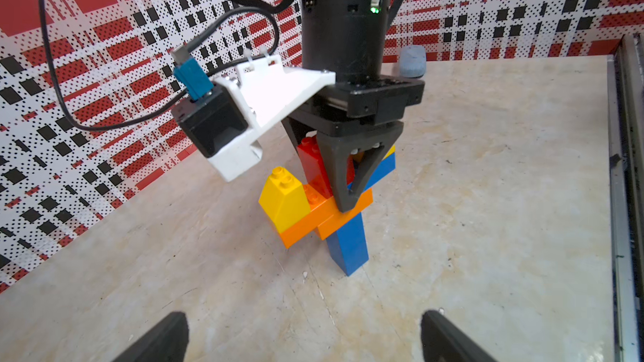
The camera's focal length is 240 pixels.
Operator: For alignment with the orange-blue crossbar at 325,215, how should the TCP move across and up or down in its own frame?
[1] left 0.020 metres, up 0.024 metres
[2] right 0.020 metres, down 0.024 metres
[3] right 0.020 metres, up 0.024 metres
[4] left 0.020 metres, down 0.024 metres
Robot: [2] right 0.020 metres, down 0.024 metres
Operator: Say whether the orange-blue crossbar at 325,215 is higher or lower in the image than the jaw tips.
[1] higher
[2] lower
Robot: [1] higher
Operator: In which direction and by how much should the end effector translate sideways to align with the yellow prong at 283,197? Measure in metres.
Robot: left 0.012 metres
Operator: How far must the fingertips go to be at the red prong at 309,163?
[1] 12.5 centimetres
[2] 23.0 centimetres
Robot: [1] 12.5 centimetres
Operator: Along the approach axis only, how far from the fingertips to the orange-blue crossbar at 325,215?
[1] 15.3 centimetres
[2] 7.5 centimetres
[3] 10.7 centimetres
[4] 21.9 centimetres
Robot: [3] 10.7 centimetres
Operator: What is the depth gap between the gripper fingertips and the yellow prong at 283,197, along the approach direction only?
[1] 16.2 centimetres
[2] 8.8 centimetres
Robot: [2] 8.8 centimetres
